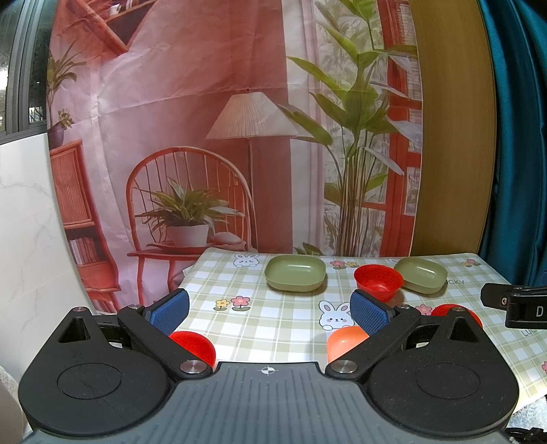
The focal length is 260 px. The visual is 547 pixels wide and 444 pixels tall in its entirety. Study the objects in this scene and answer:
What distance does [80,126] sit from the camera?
62.8 centimetres

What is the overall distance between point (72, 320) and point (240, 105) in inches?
27.77

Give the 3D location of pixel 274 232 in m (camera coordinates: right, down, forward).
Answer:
(0.018, 0.017, 0.828)

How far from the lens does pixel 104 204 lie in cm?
75.5

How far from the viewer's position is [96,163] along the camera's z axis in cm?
69.1

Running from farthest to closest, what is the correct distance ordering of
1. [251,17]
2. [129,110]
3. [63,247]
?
[63,247]
[129,110]
[251,17]

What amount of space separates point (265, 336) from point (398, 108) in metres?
0.686

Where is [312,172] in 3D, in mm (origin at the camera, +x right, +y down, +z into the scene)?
(130, -162, 734)

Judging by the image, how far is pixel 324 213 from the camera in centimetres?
78.9

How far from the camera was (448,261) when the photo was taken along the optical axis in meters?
0.690

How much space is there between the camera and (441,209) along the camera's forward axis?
0.697 m

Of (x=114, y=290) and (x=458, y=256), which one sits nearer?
(x=458, y=256)

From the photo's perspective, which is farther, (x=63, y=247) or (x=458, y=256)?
(x=63, y=247)

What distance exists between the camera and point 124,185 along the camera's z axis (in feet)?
2.421

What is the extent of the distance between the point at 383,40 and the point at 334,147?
1.234ft

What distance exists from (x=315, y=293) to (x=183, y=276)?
0.508 metres

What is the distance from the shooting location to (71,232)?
780 millimetres

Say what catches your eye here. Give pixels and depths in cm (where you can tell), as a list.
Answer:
- white marble wall [27, 239]
- green plates [295, 273]: 68.5 cm
- back red bowl [378, 282]: 57.2 cm
